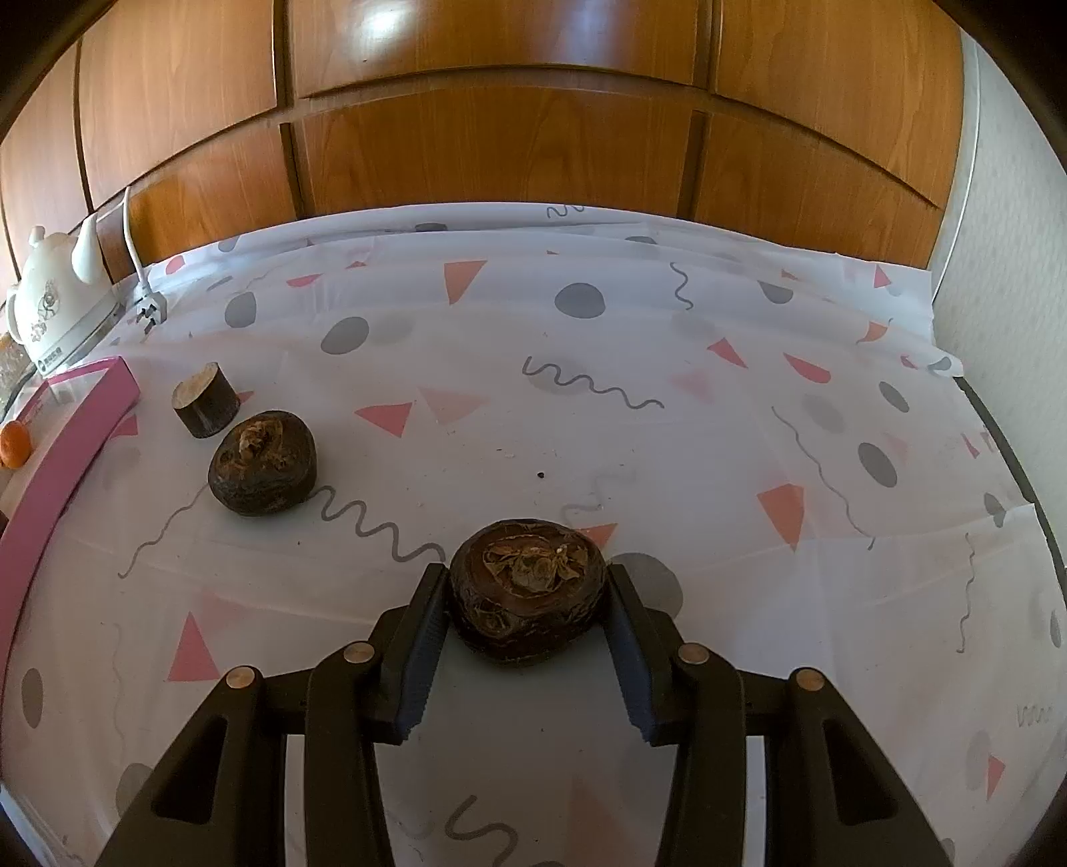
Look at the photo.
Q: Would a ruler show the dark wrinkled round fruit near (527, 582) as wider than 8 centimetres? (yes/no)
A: no
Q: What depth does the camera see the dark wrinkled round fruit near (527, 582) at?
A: 9.9 centimetres
